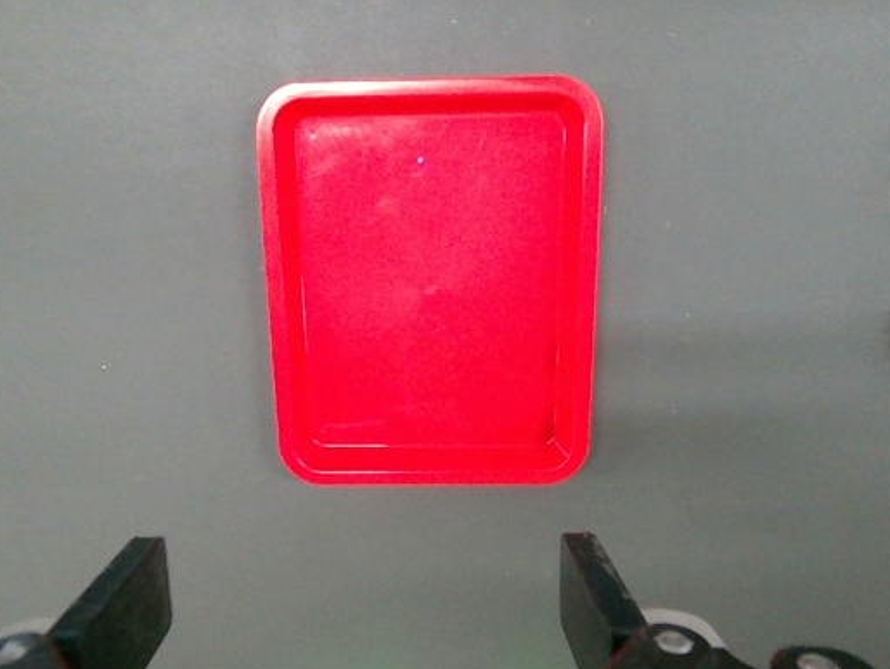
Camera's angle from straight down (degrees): 14
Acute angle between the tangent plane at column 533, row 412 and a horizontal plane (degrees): 1
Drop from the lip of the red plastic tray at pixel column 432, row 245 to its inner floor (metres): 0.022
